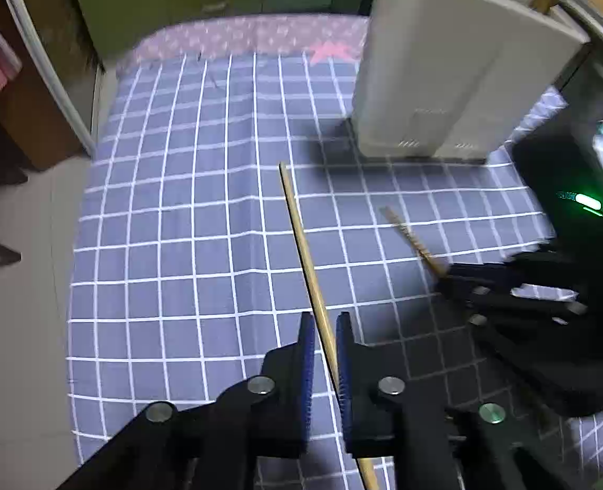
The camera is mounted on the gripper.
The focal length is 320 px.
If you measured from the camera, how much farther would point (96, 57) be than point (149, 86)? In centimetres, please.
94.0cm.

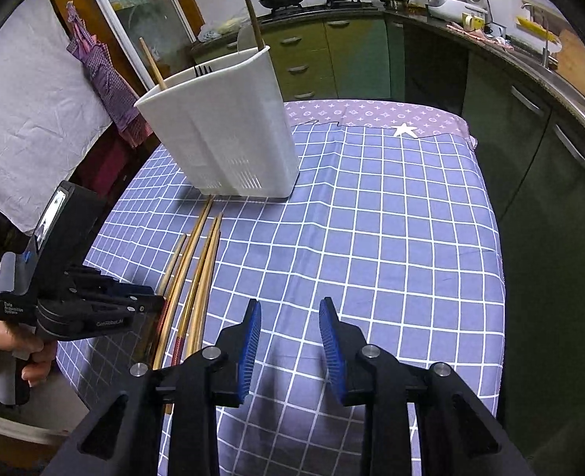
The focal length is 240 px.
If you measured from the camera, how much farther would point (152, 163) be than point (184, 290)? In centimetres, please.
18.8cm.

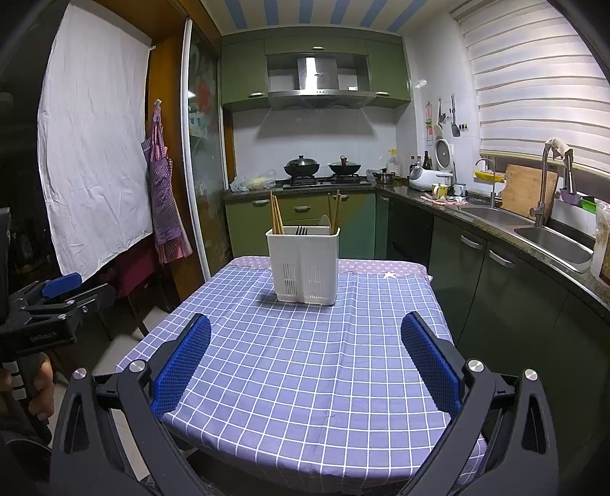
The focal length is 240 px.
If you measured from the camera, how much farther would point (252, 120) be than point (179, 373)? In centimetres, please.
203.8cm.

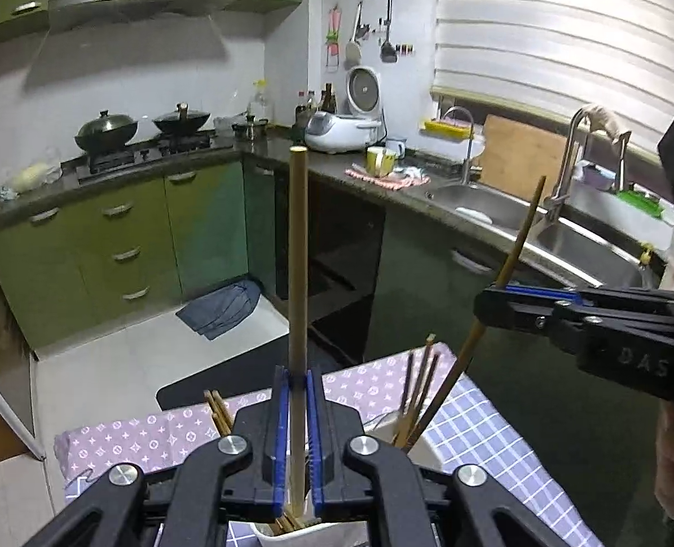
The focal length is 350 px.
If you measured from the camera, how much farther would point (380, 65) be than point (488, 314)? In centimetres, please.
131.1cm.

